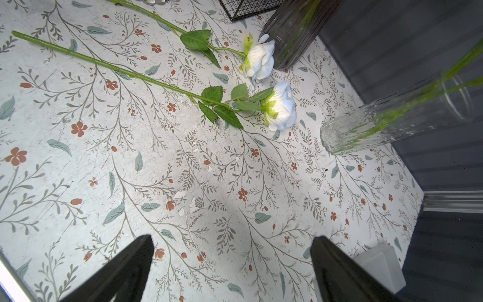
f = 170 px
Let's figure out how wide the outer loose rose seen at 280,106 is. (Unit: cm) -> 5.1 centimetres.
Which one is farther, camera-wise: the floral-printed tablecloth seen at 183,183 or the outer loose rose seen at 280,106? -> The outer loose rose.
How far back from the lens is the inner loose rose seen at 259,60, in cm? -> 30.0 centimetres.
